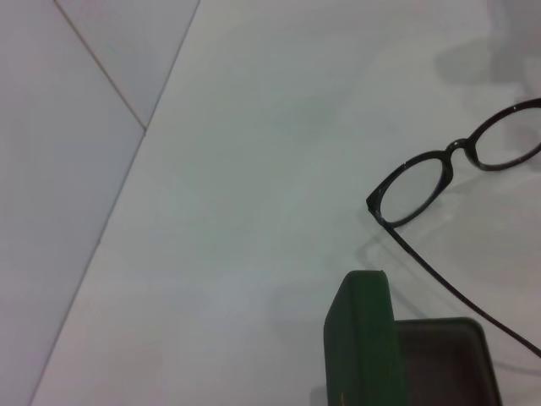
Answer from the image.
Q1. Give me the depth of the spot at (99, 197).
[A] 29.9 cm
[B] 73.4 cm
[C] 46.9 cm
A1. C

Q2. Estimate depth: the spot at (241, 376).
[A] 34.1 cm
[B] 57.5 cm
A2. A

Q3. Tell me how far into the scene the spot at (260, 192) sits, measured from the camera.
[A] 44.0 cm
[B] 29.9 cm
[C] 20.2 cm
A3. A

